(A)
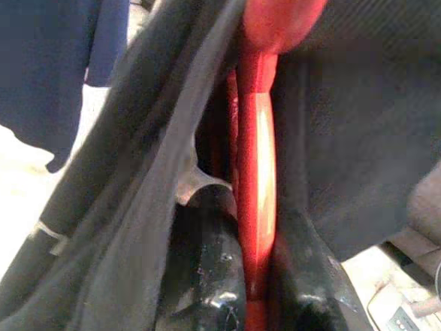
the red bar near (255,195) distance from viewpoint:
65 millimeters
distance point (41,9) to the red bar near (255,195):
573 millimeters
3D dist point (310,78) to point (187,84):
41 millimeters
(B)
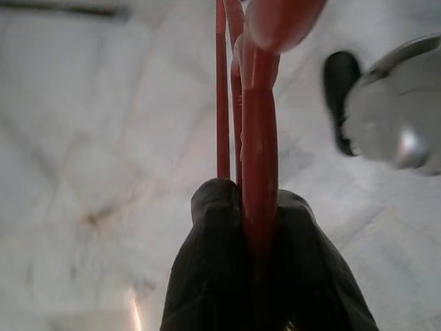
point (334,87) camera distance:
546 millimeters
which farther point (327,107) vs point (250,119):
point (327,107)
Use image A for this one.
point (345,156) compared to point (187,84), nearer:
point (187,84)
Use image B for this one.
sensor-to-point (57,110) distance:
802 millimeters
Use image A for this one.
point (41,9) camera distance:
485 millimeters
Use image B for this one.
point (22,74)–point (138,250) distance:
600 millimeters
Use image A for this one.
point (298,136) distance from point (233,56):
43 millimeters
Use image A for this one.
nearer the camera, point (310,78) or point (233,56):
point (233,56)
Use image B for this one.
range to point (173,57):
594 millimeters
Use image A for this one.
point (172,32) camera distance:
78 millimeters
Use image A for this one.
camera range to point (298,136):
102 millimeters
